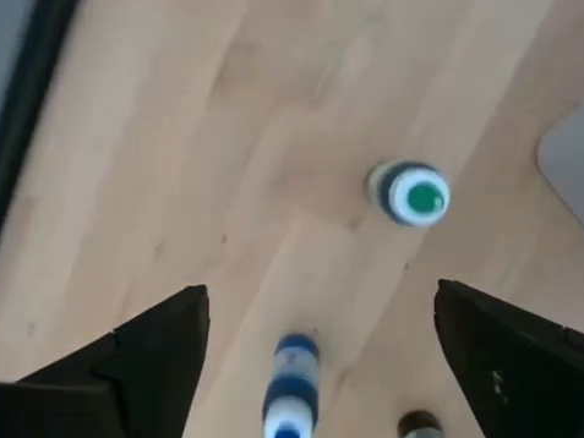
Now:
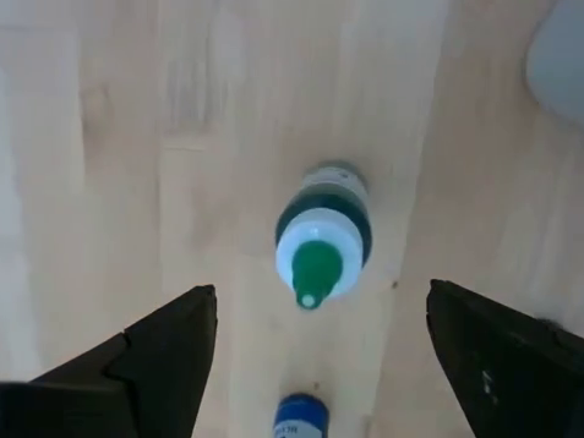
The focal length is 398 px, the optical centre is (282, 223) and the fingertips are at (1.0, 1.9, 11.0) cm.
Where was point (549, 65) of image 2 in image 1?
[557, 151]
